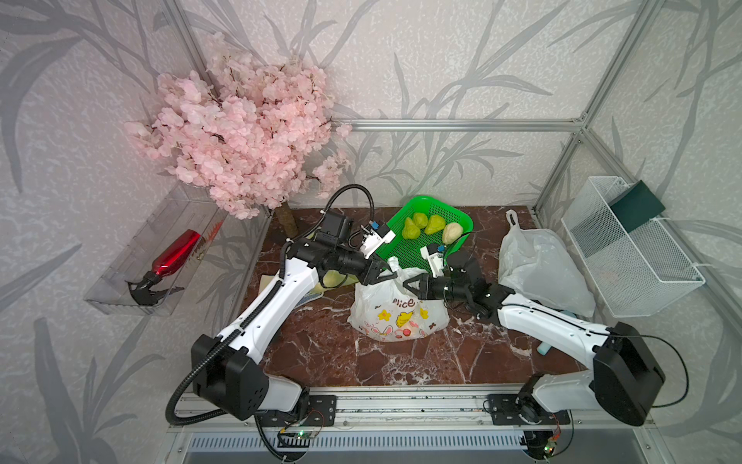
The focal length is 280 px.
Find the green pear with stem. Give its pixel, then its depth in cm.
(410, 231), 107.1 cm
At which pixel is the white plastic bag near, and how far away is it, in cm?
(540, 260), 98.1 cm
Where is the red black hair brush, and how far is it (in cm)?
(143, 291), 59.6 cm
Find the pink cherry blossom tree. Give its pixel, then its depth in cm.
(253, 135), 73.2 cm
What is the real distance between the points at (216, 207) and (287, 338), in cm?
43.9
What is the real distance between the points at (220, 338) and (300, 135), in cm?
52.1
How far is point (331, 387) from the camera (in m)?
0.79
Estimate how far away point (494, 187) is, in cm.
120.1
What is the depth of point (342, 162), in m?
0.88
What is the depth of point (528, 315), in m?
0.54
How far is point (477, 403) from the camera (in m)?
0.80
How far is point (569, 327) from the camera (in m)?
0.49
